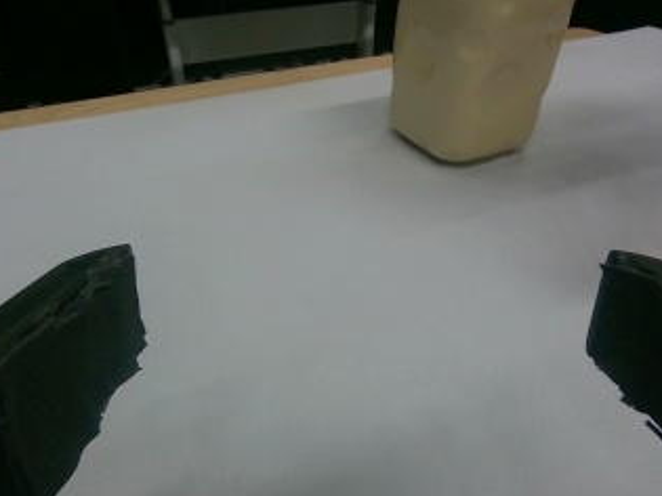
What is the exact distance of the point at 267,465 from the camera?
0.151 metres

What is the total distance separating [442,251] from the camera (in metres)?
0.238

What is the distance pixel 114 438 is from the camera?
6.17 inches

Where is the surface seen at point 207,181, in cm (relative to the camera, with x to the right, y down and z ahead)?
(-7.9, -4.2, 28.8)

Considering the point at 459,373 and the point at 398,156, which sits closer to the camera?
the point at 459,373

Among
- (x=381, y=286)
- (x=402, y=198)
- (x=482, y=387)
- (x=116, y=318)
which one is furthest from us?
(x=402, y=198)

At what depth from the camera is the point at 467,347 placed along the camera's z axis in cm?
19.0

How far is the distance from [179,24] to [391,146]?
1449mm

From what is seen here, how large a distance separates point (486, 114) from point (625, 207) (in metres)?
0.098

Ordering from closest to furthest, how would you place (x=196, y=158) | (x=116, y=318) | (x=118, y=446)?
(x=116, y=318) → (x=118, y=446) → (x=196, y=158)

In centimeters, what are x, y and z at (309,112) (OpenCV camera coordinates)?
(-1.7, -11.1, 37.4)

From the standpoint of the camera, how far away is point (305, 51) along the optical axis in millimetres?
1762

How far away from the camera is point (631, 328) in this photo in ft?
0.259

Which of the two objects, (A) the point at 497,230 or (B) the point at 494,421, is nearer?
(B) the point at 494,421

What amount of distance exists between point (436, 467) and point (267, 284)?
0.353ft

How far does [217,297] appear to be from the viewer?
0.210 meters

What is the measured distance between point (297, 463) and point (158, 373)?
0.066 meters

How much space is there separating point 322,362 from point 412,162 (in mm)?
174

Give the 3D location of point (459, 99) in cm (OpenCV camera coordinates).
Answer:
(7.6, -8.8, 27.2)

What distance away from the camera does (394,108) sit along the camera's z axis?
0.327 meters

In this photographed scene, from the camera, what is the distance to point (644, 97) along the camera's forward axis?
40.5 cm

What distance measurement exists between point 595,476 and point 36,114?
1.602 feet

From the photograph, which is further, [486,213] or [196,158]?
[196,158]
